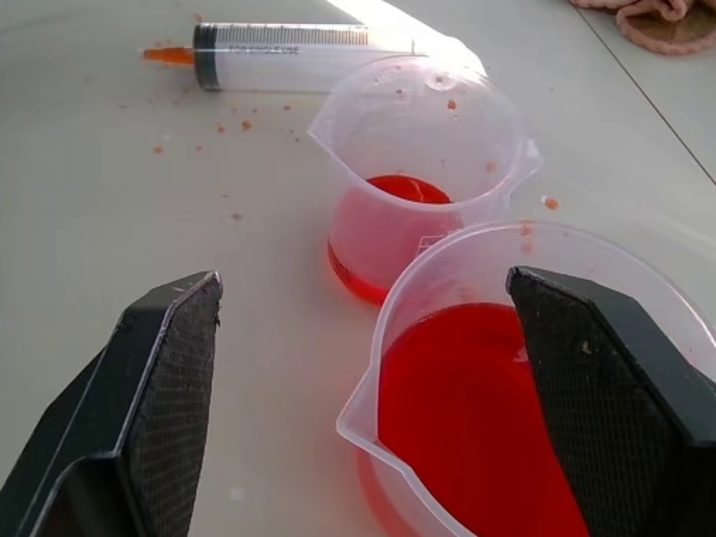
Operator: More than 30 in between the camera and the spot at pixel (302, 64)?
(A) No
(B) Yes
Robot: (A)
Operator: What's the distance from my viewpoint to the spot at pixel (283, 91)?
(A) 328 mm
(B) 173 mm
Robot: (A)
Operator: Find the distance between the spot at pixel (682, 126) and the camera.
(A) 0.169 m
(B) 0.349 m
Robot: (B)
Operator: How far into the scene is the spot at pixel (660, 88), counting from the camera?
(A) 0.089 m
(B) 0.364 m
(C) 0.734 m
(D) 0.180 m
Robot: (B)
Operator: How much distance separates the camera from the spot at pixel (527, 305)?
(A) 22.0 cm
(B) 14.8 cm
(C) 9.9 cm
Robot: (C)
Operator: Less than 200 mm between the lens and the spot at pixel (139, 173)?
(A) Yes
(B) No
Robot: (B)
